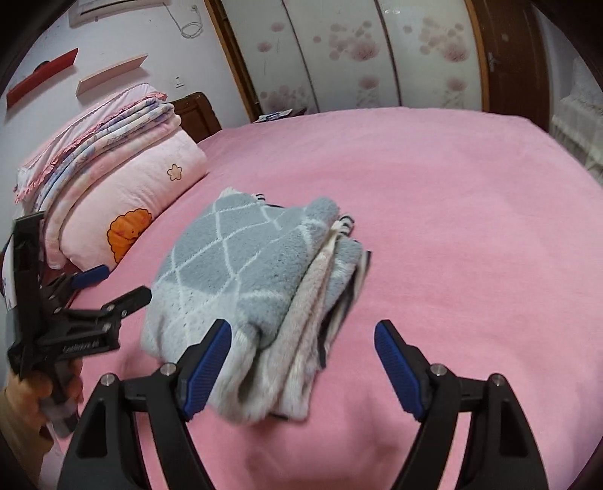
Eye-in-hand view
(1) what depth is the garment near (x=245, y=274) at
(Unit: metres)
Solution: approximately 0.191 meters
(2) what depth is point (x=132, y=367) at
(Unit: metres)
Solution: approximately 0.264 meters
(3) what depth is point (x=417, y=203) at
(Unit: metres)
Solution: approximately 0.353 meters
